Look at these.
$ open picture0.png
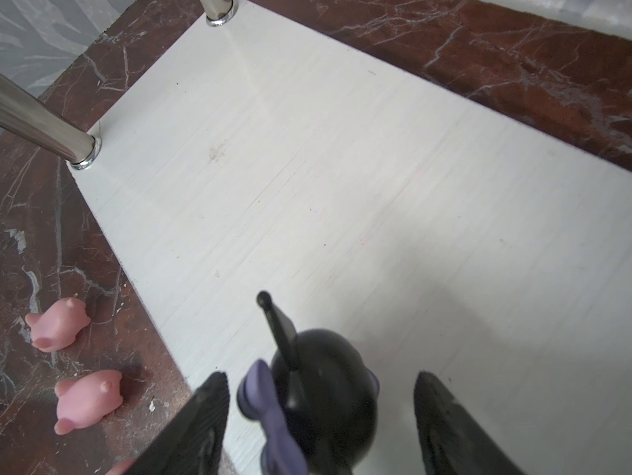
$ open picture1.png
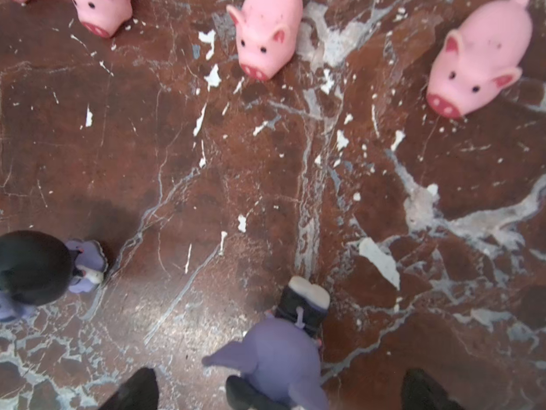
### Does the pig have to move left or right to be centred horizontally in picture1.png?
left

